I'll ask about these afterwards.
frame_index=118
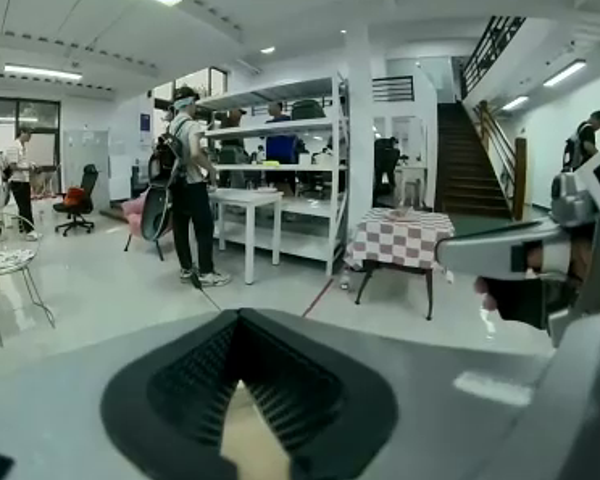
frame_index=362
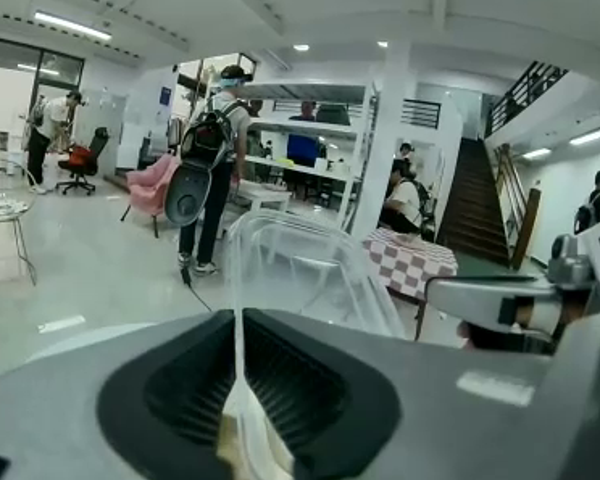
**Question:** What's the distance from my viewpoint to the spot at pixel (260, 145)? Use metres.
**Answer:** about 2.64m

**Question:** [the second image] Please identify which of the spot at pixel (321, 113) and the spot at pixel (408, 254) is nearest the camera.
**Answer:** the spot at pixel (408, 254)

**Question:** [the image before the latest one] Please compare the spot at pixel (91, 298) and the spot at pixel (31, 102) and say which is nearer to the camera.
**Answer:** the spot at pixel (91, 298)

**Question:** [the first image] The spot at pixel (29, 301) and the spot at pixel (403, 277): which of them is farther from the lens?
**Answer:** the spot at pixel (403, 277)

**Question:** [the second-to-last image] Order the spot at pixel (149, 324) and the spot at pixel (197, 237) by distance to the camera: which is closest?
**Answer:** the spot at pixel (149, 324)

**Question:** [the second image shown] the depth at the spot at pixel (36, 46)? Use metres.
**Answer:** about 1.63m

